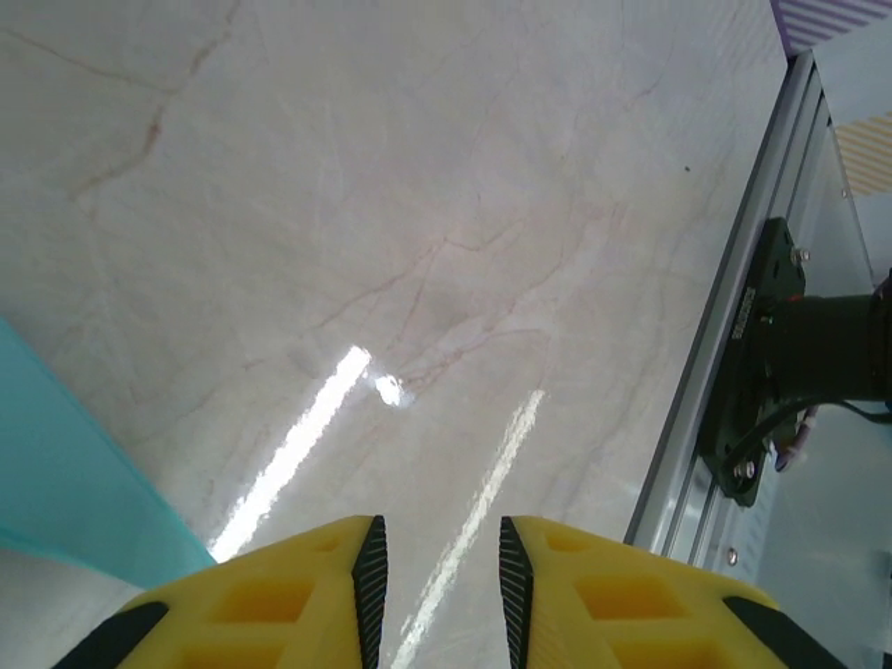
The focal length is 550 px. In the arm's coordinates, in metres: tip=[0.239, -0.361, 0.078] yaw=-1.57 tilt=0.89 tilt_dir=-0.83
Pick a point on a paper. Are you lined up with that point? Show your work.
Paper: pixel (56, 488)
Spot straight below the gripper: (278, 493)
Offset right in the image ≈ -0.047 m
Offset up in the image ≈ 0.007 m
Image right, in the arm's axes = (cos(yaw), sin(yaw)) = (cos(-1.57), sin(-1.57)) = (0.001, -1.000)
Image up, in the arm's axes = (-sin(yaw), cos(yaw)) = (1.000, 0.001)
Move = offset right · image right + offset up · image up = -0.047 · (0.001, -1.000) + 0.007 · (1.000, 0.001) = (0.007, 0.047) m
New position = tip + move = (0.239, -0.361) + (0.007, 0.047) = (0.246, -0.314) m
Length of the move = √(0.007² + 0.047²) = 0.048 m
Lined up (within 0.02 m)? 0.048 ≥ 0.02, so no
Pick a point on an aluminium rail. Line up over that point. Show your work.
Aluminium rail: pixel (686, 420)
Spot straight below the gripper: (278, 493)
Offset right in the image ≈ 0.236 m
Offset up in the image ≈ 0.008 m
Image right, in the arm's axes = (cos(yaw), sin(yaw)) = (cos(-1.57), sin(-1.57)) = (0.001, -1.000)
Image up, in the arm's axes = (-sin(yaw), cos(yaw)) = (1.000, 0.001)
Move = offset right · image right + offset up · image up = 0.236 · (0.001, -1.000) + 0.008 · (1.000, 0.001) = (0.008, -0.236) m
New position = tip + move = (0.239, -0.361) + (0.008, -0.236) = (0.247, -0.597) m
Length of the move = √(0.008² + (-0.236)²) = 0.236 m
Lined up to begin with (within 0.02 m)? 0.236 ≥ 0.02, so no
